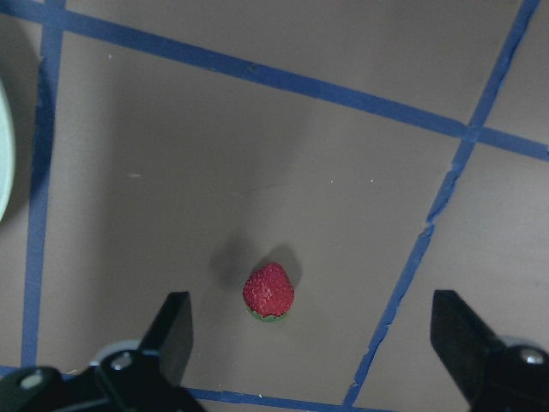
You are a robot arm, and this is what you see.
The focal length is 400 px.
Which horizontal direction does the plate located at <6, 124> take toward the strawberry located at <268, 292> in this image, right or left? right
in the photo, does the plate located at <6, 124> have to go down or up to get to the strawberry located at <268, 292>? down
Would the fingertips overshoot the plate located at <6, 124> if the gripper advanced 6 cm? Reply YES or NO. YES
